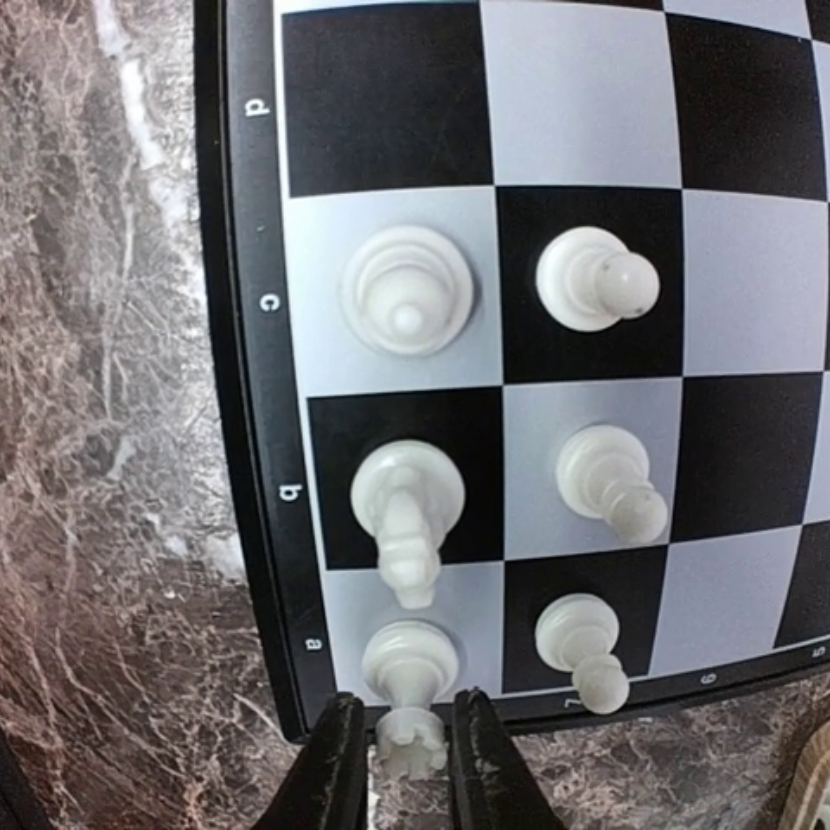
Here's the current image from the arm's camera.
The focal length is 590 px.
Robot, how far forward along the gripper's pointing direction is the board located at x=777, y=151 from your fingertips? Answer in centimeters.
The board located at x=777, y=151 is 3.2 cm ahead.
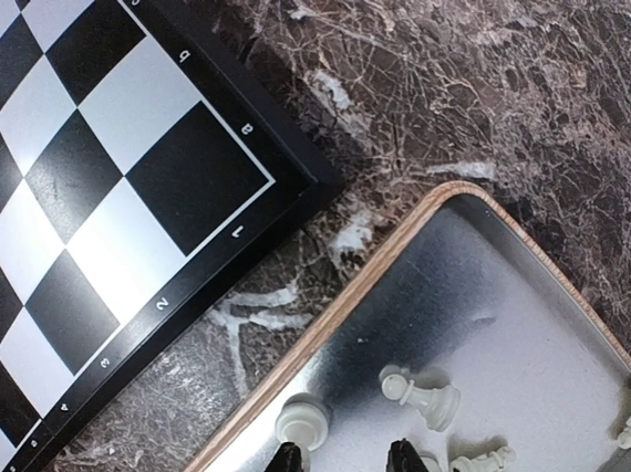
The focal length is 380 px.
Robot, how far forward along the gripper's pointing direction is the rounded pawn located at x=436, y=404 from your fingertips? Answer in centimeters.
The rounded pawn located at x=436, y=404 is 2.5 cm ahead.
